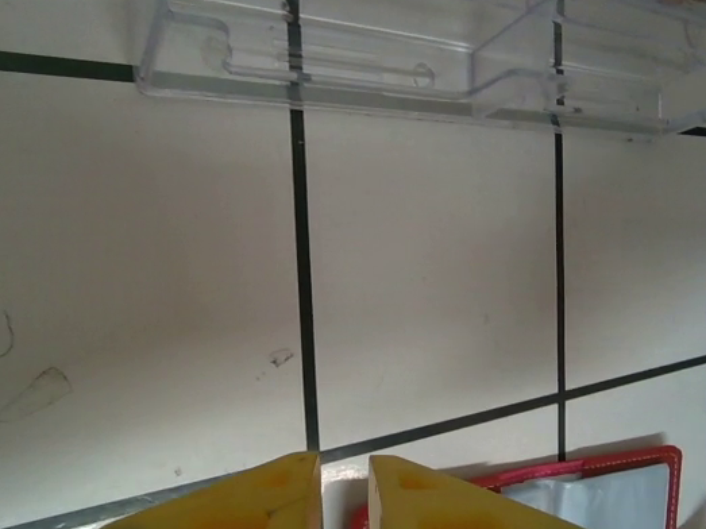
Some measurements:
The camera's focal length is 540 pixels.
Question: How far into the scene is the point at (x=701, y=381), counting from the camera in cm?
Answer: 23.9 cm

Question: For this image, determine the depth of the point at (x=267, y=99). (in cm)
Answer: 13.7 cm

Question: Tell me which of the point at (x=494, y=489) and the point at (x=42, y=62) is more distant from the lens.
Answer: the point at (x=494, y=489)

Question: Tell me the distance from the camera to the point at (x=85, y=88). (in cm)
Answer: 11.6 cm

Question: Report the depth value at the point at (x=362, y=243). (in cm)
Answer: 15.2 cm

